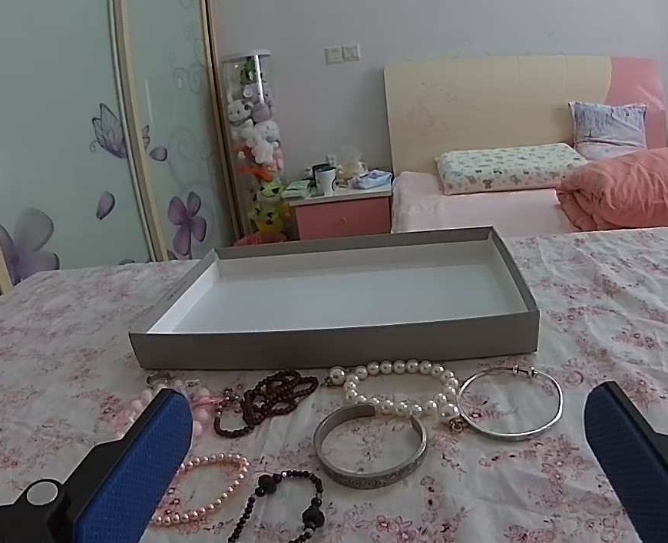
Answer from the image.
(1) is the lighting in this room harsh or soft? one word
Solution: soft
(2) Of the two, the spot at (209, 380) and the spot at (170, 220), which is closest to the camera? Tell me briefly.
Solution: Closer: the spot at (209, 380)
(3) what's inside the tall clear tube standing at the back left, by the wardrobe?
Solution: stuffed toys
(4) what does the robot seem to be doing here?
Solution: putting jewelry in a box
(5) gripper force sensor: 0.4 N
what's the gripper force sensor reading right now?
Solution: the gripper force sensor reads 0.4 N.
(6) Is the spot at (461, 442) at a shallower depth than the shallow grey box near (338, 346)? (Y/N)
Solution: Y
(7) Depth of the silver cuff near (372, 451) from the viewer? Report lengths in inches. Tell me briefly.
Solution: Roughly 10.3 inches.
(8) Depth of the spot at (174, 230) from the viewer? Report lengths in inches. Answer in a sentence.
Solution: The camera is 75.0 inches from the spot at (174, 230).
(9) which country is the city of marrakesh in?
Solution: marrakesh is in morocco.
